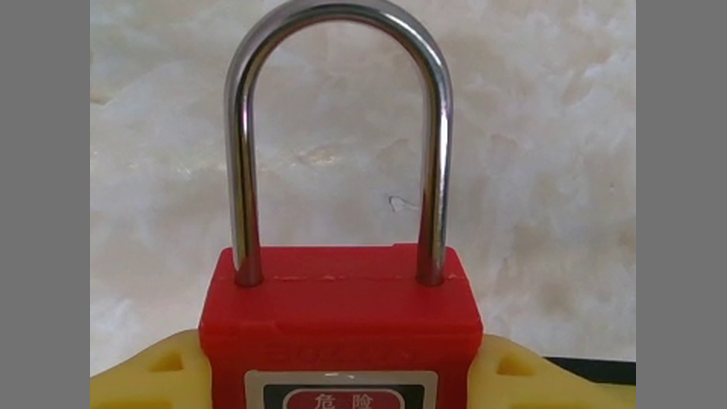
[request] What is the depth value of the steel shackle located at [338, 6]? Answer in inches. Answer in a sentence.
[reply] The distance between the lens and the steel shackle located at [338, 6] is 3.0 inches.
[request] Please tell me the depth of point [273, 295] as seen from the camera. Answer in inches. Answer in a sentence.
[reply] The depth of point [273, 295] is 3.4 inches.
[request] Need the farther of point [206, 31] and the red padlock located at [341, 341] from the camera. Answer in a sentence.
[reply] Out of point [206, 31] and the red padlock located at [341, 341], the one further from the camera is point [206, 31].
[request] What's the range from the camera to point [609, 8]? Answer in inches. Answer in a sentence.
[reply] Point [609, 8] sits 13.8 inches from the camera.
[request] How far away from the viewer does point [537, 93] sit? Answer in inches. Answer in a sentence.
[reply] The z-distance from the camera to point [537, 93] is 12.7 inches.
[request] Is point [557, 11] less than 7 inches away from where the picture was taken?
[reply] no
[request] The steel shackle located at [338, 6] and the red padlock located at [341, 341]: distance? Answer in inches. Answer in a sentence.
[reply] The actual distance between the steel shackle located at [338, 6] and the red padlock located at [341, 341] is close to 1.7 inches.
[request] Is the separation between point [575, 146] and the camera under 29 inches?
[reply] yes
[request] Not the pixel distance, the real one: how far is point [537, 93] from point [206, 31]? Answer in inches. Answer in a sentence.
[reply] The segment joining point [537, 93] and point [206, 31] has a length of 7.2 inches.
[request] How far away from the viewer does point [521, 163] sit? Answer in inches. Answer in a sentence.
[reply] In this image, the depth of point [521, 163] is roughly 12.6 inches.
